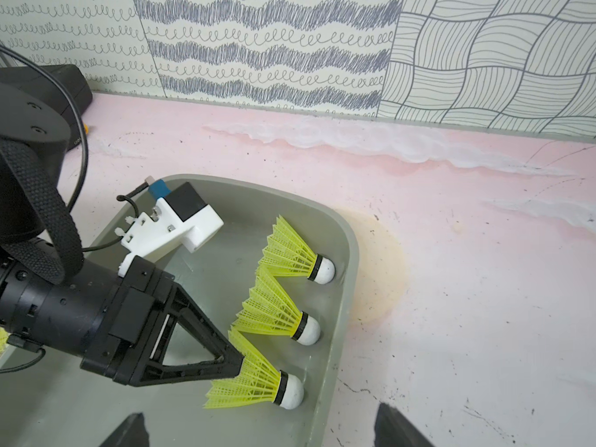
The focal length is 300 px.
aligned with the near-end shuttlecock near 252,385 within 5 centimeters? Answer: No.
Project the fingertip-to-near-end shuttlecock near 252,385 vector onto the approach axis: how long is it? I need it in centimetres. Answer: 10.7
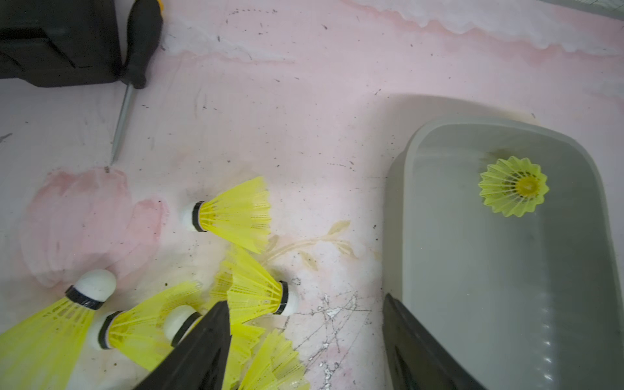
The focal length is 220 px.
Project the fingertip-to-black hard case near 57,40 vector onto the approach axis: how long is it? I need it in centimetres. Answer: 12.5
